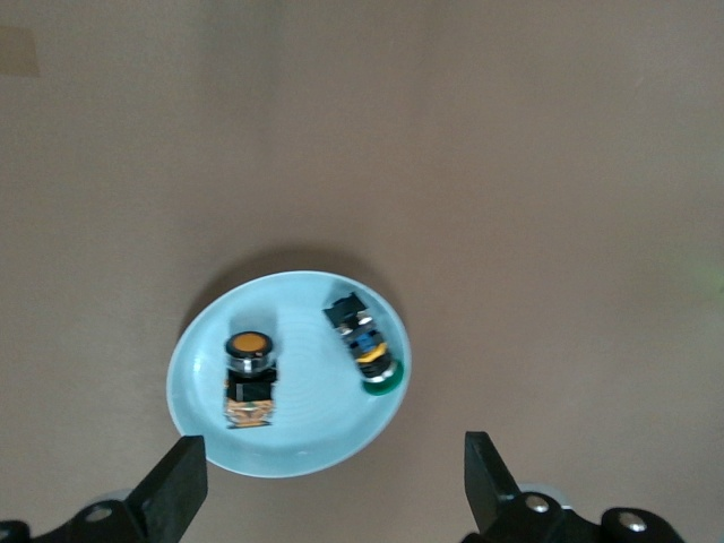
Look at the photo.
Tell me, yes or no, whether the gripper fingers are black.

Yes, the gripper fingers are black.

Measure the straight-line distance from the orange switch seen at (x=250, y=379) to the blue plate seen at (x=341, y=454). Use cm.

12.2 centimetres

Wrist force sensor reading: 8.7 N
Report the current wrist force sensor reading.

8.7 N

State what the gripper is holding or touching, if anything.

Nothing; the gripper is empty.

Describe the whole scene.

A round light blue plate sits on a plain brownish-grey surface with two push-button-like parts on it, one with an orange top and the other with a green end. Two black gripper fingers reach in from the bottom of the view, open and apart. A small tan patch is visible at the upper left.

